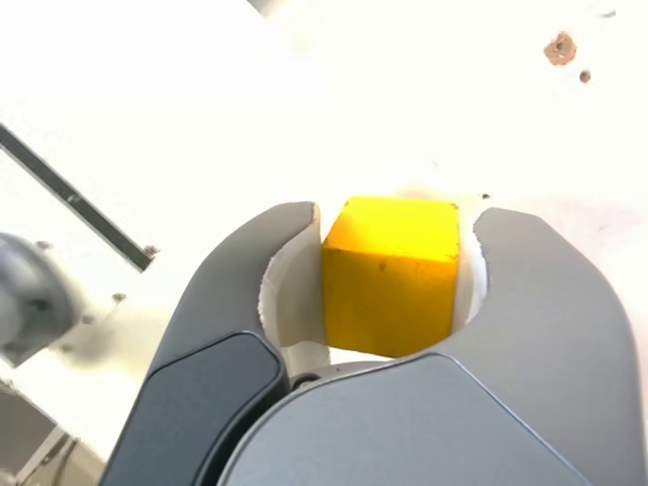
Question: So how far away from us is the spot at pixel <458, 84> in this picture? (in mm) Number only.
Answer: 168

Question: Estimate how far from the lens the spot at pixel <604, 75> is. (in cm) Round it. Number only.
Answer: 15

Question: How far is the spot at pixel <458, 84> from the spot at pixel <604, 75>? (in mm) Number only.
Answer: 54

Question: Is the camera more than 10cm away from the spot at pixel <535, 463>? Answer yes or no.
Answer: No.

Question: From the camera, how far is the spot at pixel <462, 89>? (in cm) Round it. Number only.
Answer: 17

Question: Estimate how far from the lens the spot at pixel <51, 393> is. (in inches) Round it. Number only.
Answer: 16

